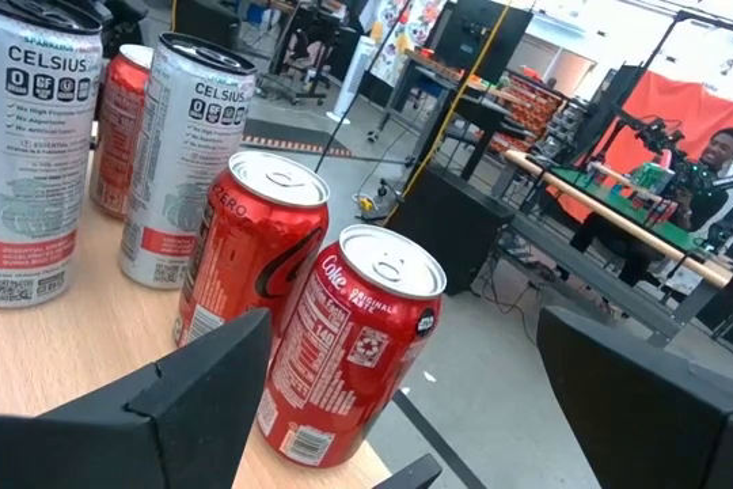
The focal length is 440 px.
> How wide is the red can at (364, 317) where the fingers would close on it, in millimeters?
59 mm
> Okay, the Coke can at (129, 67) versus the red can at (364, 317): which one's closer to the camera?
The red can
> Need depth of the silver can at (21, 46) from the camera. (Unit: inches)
6.6 in
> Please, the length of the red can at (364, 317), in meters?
0.125 m
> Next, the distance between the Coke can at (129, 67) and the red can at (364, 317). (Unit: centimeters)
26.1 cm
